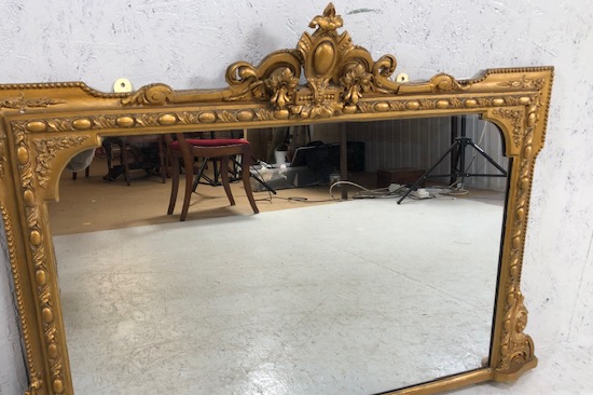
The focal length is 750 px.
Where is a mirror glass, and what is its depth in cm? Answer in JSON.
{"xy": [275, 274], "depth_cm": 177.6}
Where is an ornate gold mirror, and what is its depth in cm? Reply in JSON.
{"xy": [251, 272], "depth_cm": 175.2}
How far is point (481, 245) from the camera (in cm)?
187.1
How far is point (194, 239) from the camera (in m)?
1.680
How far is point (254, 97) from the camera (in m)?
1.529
